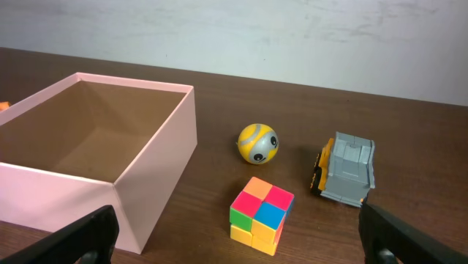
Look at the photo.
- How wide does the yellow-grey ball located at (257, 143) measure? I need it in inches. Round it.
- 2in
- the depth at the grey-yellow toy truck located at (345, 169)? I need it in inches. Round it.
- 10in
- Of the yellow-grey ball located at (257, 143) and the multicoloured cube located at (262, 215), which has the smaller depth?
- the multicoloured cube
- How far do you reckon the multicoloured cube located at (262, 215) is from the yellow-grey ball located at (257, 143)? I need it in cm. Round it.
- 11cm
